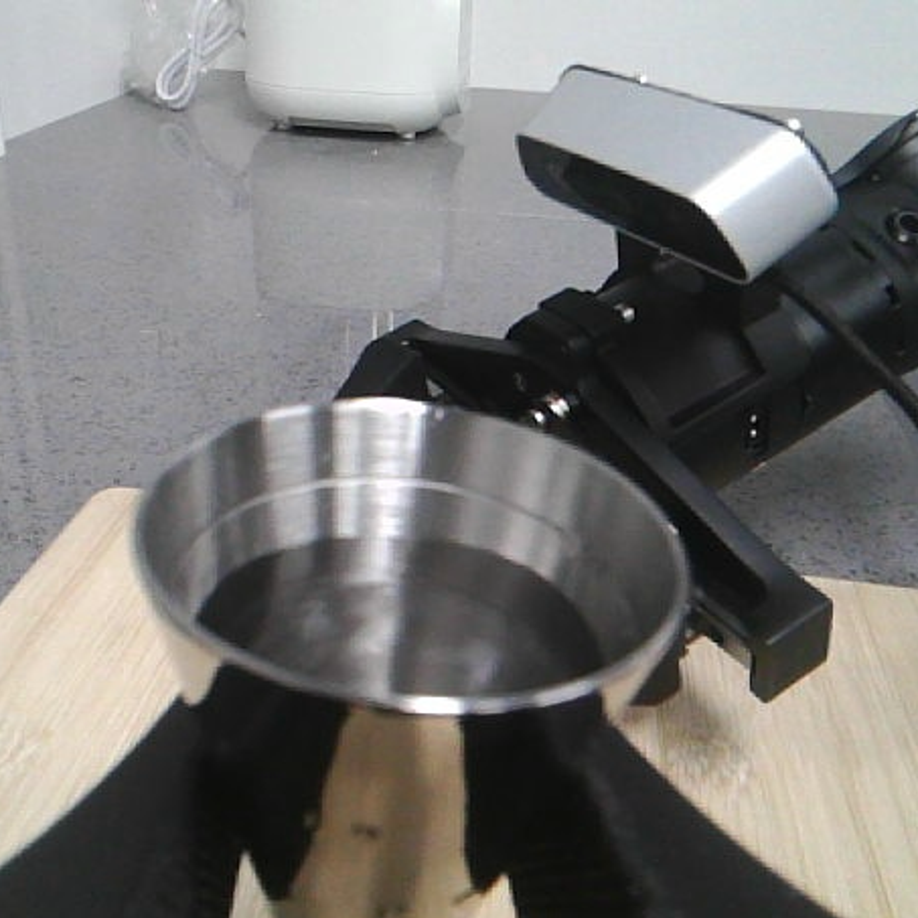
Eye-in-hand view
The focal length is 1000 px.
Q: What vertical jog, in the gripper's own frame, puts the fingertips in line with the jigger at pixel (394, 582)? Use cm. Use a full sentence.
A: The gripper's vertical error to the jigger at pixel (394, 582), expressed in its own frame, is 2.1 centimetres up.
